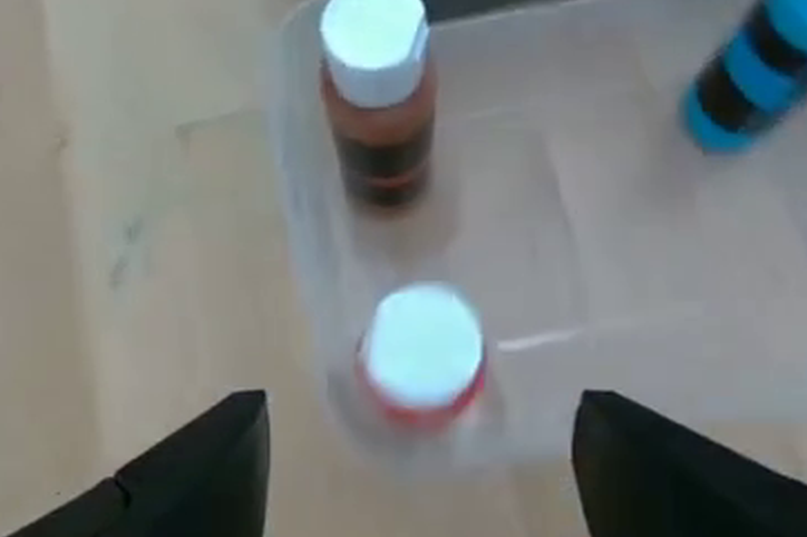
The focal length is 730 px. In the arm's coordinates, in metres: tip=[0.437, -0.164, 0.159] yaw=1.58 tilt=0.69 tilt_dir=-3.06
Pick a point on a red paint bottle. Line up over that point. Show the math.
Red paint bottle: pixel (417, 355)
Where the gripper would land: (410, 484)
Gap right in the image ≈ 0.000 m
Gap up in the image ≈ 0.019 m
Image right, in the arm's axes = (cos(yaw), sin(yaw)) = (cos(1.58), sin(1.58)) = (-0.009, 1.000)
Image up, in the arm's axes = (-sin(yaw), cos(yaw)) = (-1.000, -0.009)
Move = gap right × image right + gap up × image up = 0.000 × (-0.009, 1.000) + 0.019 × (-1.000, -0.009) = (-0.019, 0.000) m
Goal = tip + move = (0.437, -0.164) + (-0.019, 0.000) = (0.418, -0.164) m
Length of the move = √((-0.019)² + 0.000²) = 0.019 m
Lined up before the move (within 0.02 m)? 0.019 < 0.02, so yes
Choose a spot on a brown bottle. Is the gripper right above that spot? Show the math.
Brown bottle: pixel (375, 59)
Where the gripper would land: (410, 484)
Gap right in the image ≈ -0.007 m
Gap up in the image ≈ 0.088 m
Image right, in the arm's axes = (cos(yaw), sin(yaw)) = (cos(1.58), sin(1.58)) = (-0.009, 1.000)
Image up, in the arm's axes = (-sin(yaw), cos(yaw)) = (-1.000, -0.009)
Move = gap right × image right + gap up × image up = -0.007 × (-0.009, 1.000) + 0.088 × (-1.000, -0.009) = (-0.088, -0.008) m
Goal = tip + move = (0.437, -0.164) + (-0.088, -0.008) = (0.349, -0.172) m
Length of the move = √((-0.088)² + (-0.008)²) = 0.088 m
Lined up (within 0.02 m)? 0.088 ≥ 0.02, so no
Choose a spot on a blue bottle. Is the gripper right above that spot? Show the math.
Blue bottle: pixel (792, 23)
Where the gripper would land: (410, 484)
Gap right in the image ≈ 0.107 m
Gap up in the image ≈ 0.117 m
Image right, in the arm's axes = (cos(yaw), sin(yaw)) = (cos(1.58), sin(1.58)) = (-0.009, 1.000)
Image up, in the arm's axes = (-sin(yaw), cos(yaw)) = (-1.000, -0.009)
Move = gap right × image right + gap up × image up = 0.107 × (-0.009, 1.000) + 0.117 × (-1.000, -0.009) = (-0.118, 0.106) m
Goal = tip + move = (0.437, -0.164) + (-0.118, 0.106) = (0.319, -0.058) m
Length of the move = √((-0.118)² + 0.106²) = 0.159 m
Lined up (within 0.02 m)? 0.159 ≥ 0.02, so no
